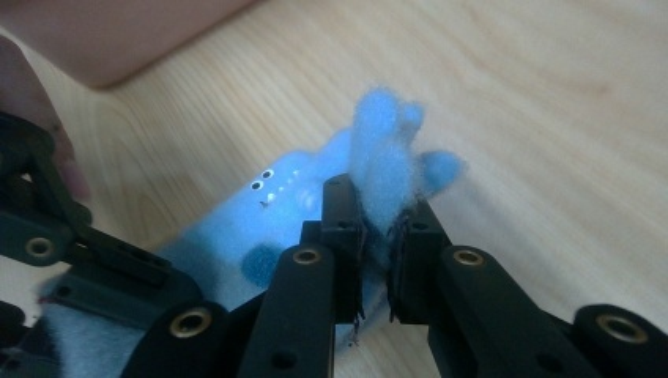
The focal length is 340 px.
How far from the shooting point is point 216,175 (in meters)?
0.19

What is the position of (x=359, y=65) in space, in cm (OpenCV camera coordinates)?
(1.6, -7.4, 20.6)

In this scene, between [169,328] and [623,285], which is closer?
[169,328]

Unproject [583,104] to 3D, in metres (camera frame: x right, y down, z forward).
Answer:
(0.124, -0.042, 0.169)

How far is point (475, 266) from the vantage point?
0.07m

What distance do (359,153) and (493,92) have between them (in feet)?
0.40

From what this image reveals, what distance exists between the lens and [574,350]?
0.156 ft

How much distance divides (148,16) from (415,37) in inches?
6.50

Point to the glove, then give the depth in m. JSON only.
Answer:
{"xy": [284, 208], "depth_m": 0.113}

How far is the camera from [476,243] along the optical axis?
149 millimetres

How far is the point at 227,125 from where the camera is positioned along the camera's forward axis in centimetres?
20.4

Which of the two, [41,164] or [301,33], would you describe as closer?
[41,164]

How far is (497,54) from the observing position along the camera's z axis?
192 millimetres

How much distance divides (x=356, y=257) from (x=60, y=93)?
0.27m

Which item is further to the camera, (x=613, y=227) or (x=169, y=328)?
(x=613, y=227)

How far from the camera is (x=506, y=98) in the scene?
0.585ft

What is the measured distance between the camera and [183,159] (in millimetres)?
199

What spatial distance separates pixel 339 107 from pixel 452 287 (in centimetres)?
14.7
